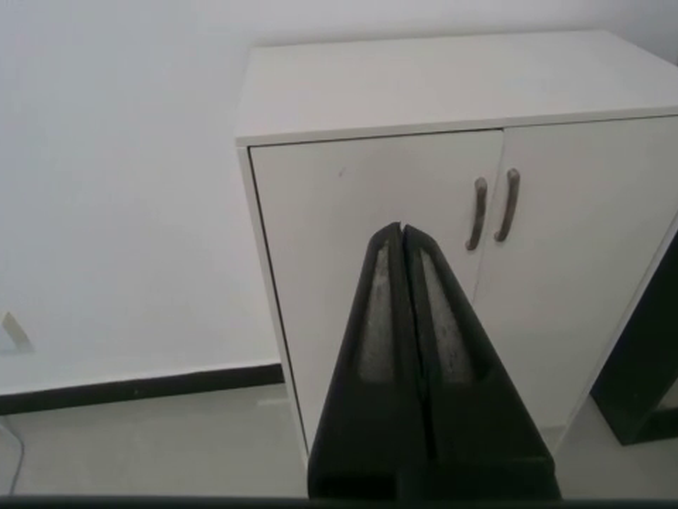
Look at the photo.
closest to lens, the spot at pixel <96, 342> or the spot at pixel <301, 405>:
The spot at pixel <301, 405>
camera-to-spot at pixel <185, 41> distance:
71.7cm
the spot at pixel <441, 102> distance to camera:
52.4cm
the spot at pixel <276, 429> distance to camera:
117.4cm
